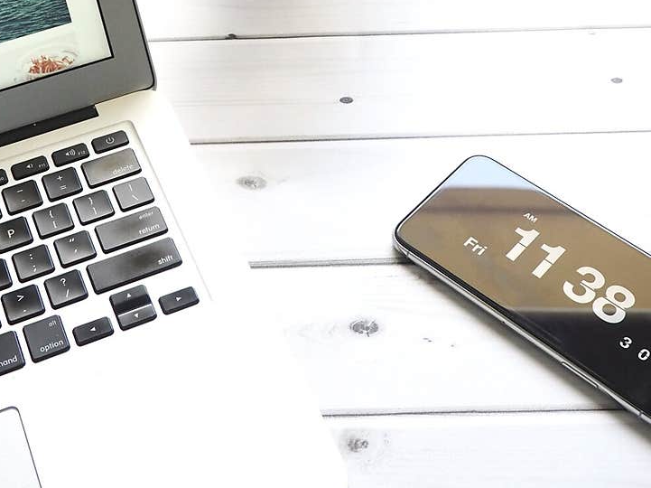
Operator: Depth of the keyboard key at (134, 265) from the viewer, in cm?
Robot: 81.1 centimeters
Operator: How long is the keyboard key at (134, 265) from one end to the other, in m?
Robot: 0.045 meters
